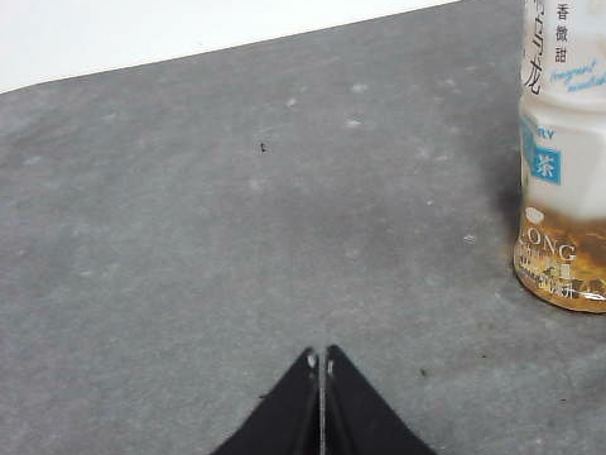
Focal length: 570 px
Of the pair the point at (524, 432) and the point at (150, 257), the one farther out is the point at (150, 257).
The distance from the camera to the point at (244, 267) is 33.4 centimetres.
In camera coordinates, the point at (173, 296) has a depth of 32.5 centimetres.
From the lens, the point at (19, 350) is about 31.2 centimetres away.
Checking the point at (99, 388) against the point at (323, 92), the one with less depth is the point at (99, 388).
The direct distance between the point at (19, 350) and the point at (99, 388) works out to 6.4 centimetres.
